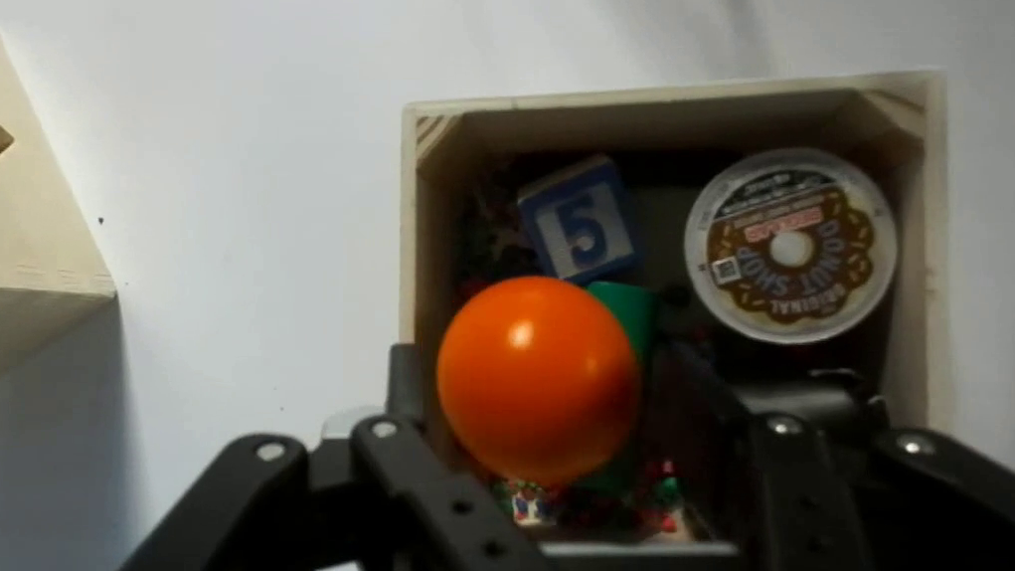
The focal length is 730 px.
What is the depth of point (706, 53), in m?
0.238
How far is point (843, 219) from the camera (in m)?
0.180
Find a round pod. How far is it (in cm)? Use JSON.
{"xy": [792, 245], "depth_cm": 18.2}
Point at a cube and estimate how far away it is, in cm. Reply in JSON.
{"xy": [580, 221], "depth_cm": 20.7}
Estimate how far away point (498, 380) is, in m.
0.164
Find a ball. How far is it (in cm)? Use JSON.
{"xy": [538, 380], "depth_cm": 16.2}
